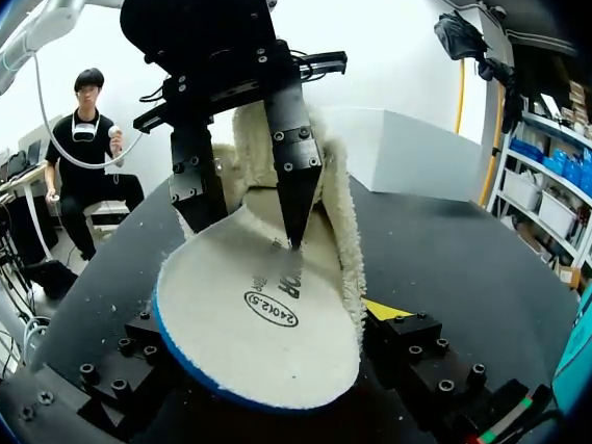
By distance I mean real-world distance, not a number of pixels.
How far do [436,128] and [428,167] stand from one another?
0.253 ft

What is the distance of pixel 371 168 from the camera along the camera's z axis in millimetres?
350

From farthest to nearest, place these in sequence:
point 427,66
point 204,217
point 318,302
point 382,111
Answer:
point 427,66, point 382,111, point 204,217, point 318,302

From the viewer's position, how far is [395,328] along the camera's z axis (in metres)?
0.072

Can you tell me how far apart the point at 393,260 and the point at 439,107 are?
1.752 metres

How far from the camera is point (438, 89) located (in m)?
1.202

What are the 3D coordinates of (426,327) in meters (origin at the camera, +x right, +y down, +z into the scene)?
(0.051, 0.040, 0.067)

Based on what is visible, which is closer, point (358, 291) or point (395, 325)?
point (395, 325)

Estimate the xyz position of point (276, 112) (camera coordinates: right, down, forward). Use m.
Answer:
(-0.010, -0.057, 0.104)

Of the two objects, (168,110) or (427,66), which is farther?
(427,66)

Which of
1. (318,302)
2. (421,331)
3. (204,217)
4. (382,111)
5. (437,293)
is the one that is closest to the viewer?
(421,331)

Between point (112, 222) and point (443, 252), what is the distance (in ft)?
7.203

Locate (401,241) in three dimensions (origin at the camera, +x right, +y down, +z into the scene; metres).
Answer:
(0.116, 0.021, 0.222)

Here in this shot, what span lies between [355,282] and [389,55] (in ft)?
5.531

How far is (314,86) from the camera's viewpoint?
4.136 ft

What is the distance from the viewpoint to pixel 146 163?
1320mm

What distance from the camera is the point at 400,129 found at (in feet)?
1.001

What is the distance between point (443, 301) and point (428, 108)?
5.642ft

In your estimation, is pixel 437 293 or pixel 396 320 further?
pixel 437 293

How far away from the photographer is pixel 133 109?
106.1cm

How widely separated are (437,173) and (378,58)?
1327mm

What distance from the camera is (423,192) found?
373mm

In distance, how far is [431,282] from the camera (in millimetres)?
164
